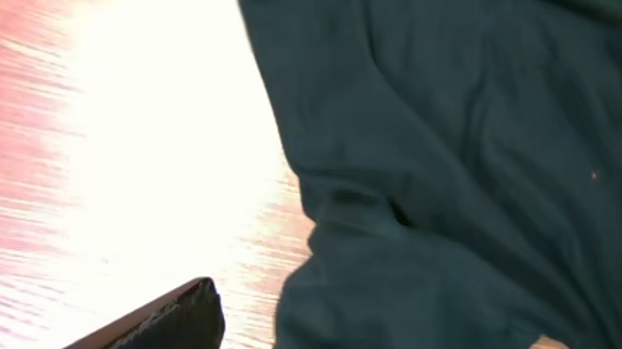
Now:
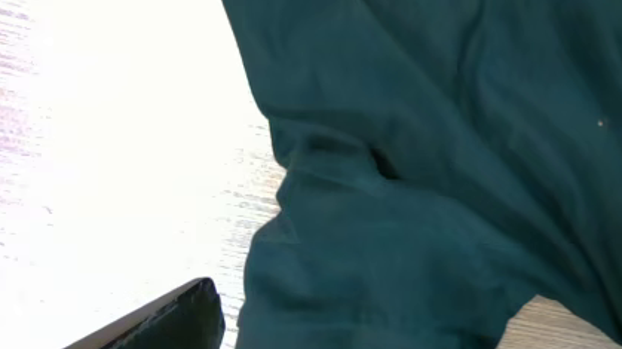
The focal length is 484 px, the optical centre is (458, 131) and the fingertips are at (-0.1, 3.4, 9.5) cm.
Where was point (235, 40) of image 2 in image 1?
[271, 111]
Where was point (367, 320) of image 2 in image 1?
out of view
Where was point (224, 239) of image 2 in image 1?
[257, 286]
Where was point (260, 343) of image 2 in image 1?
out of view
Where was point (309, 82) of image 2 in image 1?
[334, 144]
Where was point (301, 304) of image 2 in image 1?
[325, 345]
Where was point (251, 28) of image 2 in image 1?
[285, 100]
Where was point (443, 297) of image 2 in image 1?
[454, 338]
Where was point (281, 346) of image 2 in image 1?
out of view
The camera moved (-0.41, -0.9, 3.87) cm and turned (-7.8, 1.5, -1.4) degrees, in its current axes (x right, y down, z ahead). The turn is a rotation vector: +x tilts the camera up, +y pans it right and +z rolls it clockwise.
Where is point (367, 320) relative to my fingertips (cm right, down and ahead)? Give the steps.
In image 1: out of view, so can't triangulate
Estimated depth ≈ 28.1 cm
Right of the camera = (x - centre x) × depth / focal length = (367 - 458) × 28.1 / 484 = -5.3 cm
Down from the camera = (y - centre y) × depth / focal length = (320 - 131) × 28.1 / 484 = 11.0 cm
From the fingertips = (right, down, depth) - fingertips = (-5.3, 11.0, 28.1) - (-0.1, 3.4, 9.5) = (-5.2, 7.6, 18.6) cm
Would the fingertips close on that exact spot? no
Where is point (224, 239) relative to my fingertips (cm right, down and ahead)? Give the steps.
In image 1: (257, 286)
Lens distortion: small
Corrected for the turn = (257, 286) rotated by (7.8, -1.5, 1.4) degrees = (246, 212)
Shift in y = 212 - 239 = -27 px
Pixels from centre = 212 - 131 = 81 px
Depth = (focal length × move down - pixels from centre × move ahead) / shift = (484 × (-0.9) - 81 × 3.87) / (-27) = (-435.6 - 313.47) / (-27) = -749.07 / (-27) = 27.7 cm
Right of the camera = (x - centre x) × depth / focal length = (224 - 458) × 27.7 / 484 = -13.4 cm
Down from the camera = (y - centre y) × depth / focal length = (239 - 131) × 27.7 / 484 = 6.2 cm
From the fingertips = (right, down, depth) - fingertips = (-13.4, 6.2, 27.7) - (-0.1, 3.4, 9.5) = (-13.3, 2.8, 18.2) cm
Would the fingertips close on that exact spot? no
